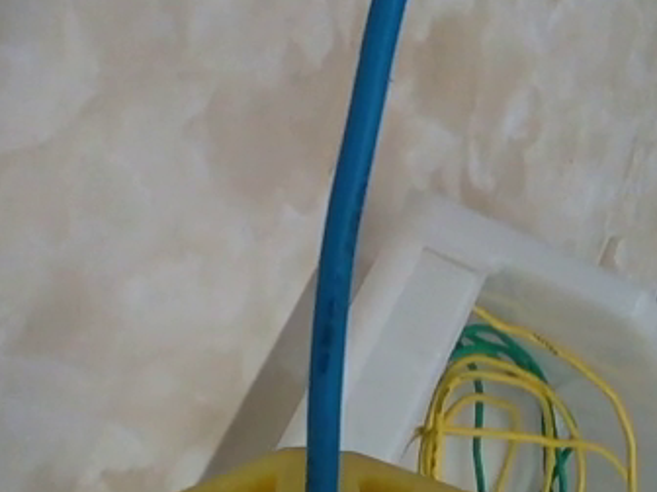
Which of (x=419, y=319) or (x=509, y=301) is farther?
(x=509, y=301)

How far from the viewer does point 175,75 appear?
0.188m

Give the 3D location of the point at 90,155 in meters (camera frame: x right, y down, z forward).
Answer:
(-0.055, -0.021, 0.177)

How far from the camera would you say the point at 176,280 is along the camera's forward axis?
19.9 cm

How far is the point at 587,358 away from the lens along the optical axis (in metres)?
0.244

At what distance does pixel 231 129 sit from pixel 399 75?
6.6 centimetres

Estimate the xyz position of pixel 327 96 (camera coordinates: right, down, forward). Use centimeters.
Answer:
(0.0, -4.4, 22.2)

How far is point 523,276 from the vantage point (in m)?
0.209

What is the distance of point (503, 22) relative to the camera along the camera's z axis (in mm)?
272

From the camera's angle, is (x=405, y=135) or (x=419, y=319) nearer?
(x=419, y=319)

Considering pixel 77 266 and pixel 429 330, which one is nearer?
pixel 77 266

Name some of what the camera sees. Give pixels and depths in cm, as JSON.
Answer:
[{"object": "white box", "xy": [413, 311], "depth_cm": 20.6}]

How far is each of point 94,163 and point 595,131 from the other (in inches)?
8.85

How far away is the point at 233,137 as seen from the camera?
20.3cm

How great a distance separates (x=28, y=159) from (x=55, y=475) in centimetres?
7.6

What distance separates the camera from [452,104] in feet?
0.856

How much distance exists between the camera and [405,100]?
245 millimetres

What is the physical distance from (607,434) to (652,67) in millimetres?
169
